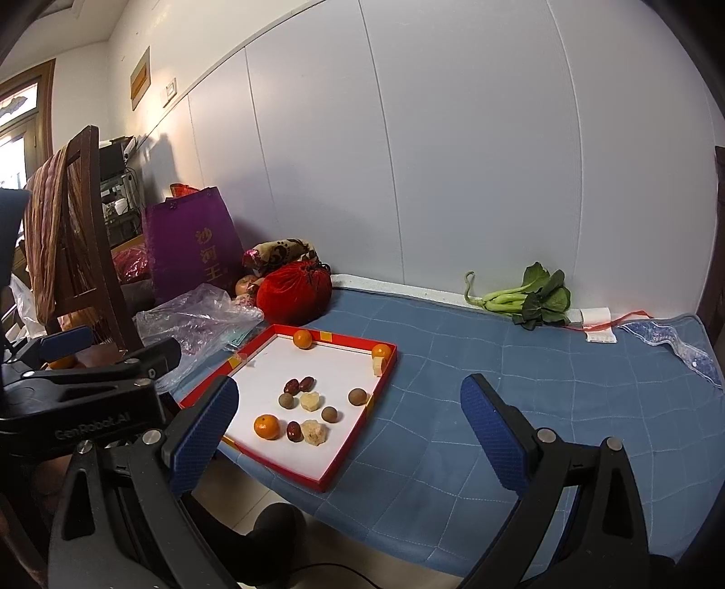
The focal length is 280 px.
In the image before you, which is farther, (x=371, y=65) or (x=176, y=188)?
(x=176, y=188)

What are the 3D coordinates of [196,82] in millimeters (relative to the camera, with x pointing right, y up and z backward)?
(-562, 796, -688)

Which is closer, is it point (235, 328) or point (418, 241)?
point (235, 328)

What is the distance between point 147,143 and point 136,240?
59.5 cm

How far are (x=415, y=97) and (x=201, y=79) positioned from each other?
807mm

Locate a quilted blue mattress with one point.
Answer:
(502, 388)

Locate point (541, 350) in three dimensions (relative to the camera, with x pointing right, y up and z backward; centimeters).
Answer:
(32.9, -9.1, -38.5)

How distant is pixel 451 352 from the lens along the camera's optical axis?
1.449 ft

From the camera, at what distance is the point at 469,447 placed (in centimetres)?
28.1

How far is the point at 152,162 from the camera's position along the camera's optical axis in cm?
110.9

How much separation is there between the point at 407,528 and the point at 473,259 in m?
0.498

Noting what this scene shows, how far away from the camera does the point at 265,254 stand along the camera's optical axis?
24.78 inches

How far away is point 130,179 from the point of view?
1.129 m

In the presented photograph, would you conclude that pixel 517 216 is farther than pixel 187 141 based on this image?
No

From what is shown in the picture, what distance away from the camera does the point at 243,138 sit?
0.708 meters

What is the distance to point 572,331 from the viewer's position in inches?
15.52

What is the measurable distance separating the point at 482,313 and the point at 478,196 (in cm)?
23.0

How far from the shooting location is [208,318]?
0.542 metres
